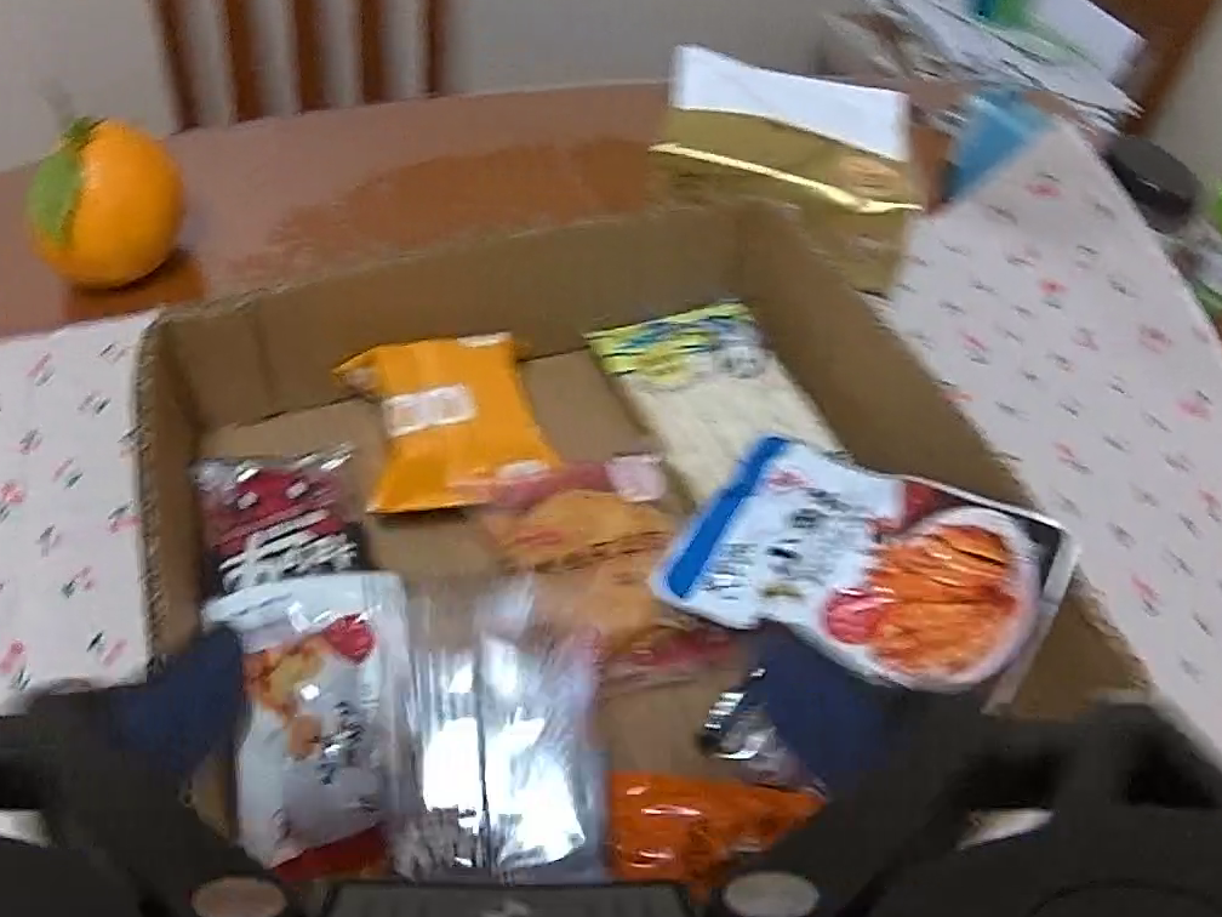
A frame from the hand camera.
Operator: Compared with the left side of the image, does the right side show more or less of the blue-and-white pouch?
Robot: More.
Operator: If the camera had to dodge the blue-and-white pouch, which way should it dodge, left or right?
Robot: Left.
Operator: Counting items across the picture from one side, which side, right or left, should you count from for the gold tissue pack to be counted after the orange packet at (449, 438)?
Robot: Left.
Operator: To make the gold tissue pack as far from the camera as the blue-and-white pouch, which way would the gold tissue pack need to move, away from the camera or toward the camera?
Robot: Toward the camera.
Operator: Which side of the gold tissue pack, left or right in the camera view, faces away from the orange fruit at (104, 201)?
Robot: Right.
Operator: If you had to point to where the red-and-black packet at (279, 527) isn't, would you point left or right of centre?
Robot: Right.
